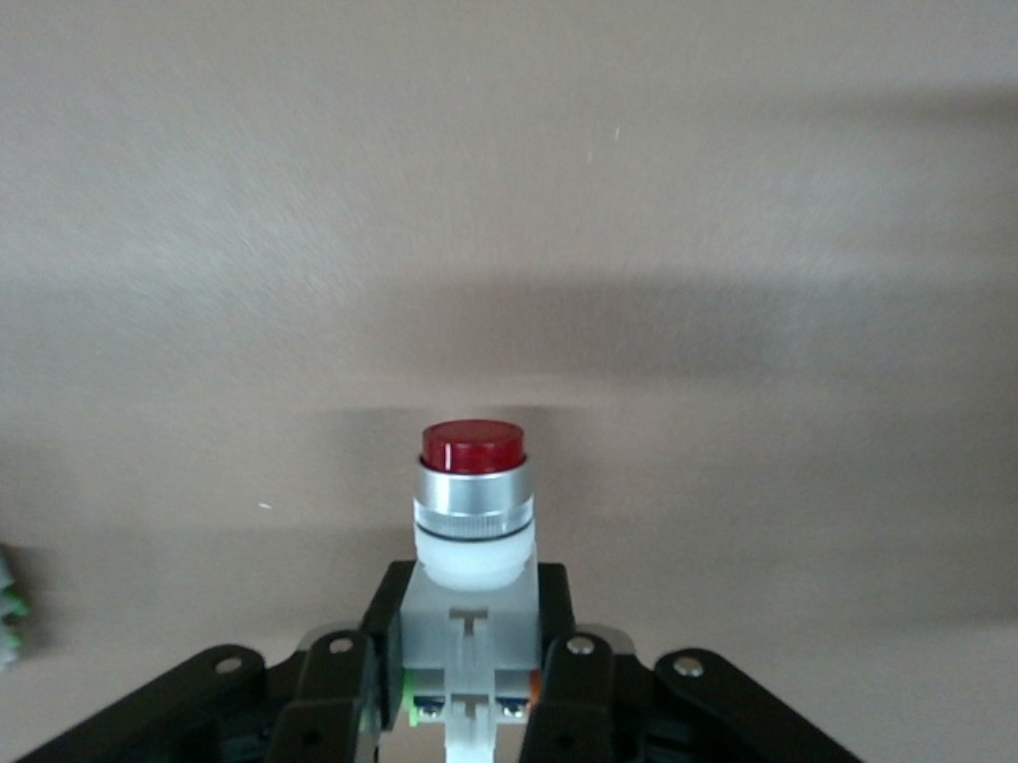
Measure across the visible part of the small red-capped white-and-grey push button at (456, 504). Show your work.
True span ~ 2.7 cm
Edges: (415, 504), (532, 504)
Span in pixels = 532 - 415 = 117 px
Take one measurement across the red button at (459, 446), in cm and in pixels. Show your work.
True span ~ 2.2 cm
Edges: (423, 446), (522, 446)
Span in pixels = 522 - 423 = 99 px
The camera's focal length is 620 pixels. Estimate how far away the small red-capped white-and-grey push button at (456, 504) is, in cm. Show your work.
Depth = focal length * true span / span in pixels = 620 * 2.7 / 117 = 14.3 cm
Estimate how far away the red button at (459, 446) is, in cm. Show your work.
Depth = focal length * true span / span in pixels = 620 * 2.2 / 99 = 13.8 cm
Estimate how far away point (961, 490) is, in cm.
19.9
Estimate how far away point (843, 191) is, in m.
0.180
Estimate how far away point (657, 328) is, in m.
0.183
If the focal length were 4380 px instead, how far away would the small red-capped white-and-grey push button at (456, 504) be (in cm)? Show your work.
Depth = focal length * true span / span in pixels = 4380 * 2.7 / 117 = 101.1 cm
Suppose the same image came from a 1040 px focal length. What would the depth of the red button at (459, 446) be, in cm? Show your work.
Depth = focal length * true span / span in pixels = 1040 * 2.2 / 99 = 23.1 cm
